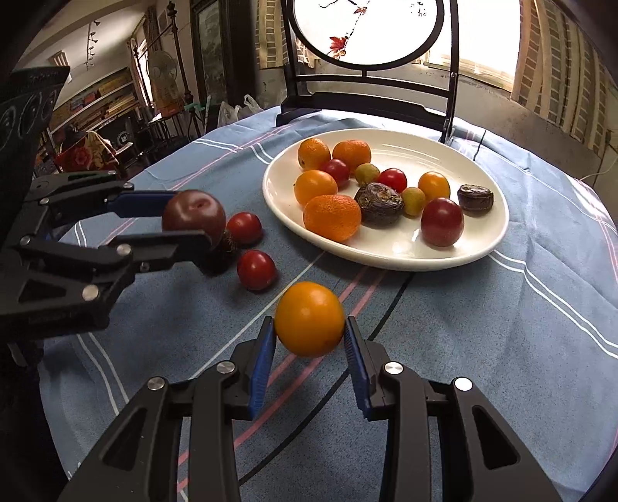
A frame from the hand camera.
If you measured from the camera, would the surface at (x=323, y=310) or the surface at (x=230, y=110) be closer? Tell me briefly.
The surface at (x=323, y=310) is the nearer one.
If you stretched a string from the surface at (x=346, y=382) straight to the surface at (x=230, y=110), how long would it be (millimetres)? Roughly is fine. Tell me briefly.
They're about 1369 mm apart.
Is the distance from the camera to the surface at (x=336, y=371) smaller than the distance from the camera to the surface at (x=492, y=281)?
yes
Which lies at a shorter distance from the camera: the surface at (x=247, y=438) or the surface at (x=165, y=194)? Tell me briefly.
That's the surface at (x=247, y=438).
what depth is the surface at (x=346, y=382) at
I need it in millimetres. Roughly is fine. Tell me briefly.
I'd estimate 128 mm.
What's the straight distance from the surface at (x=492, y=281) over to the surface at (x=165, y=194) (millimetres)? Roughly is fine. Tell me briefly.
Close to 255 mm.
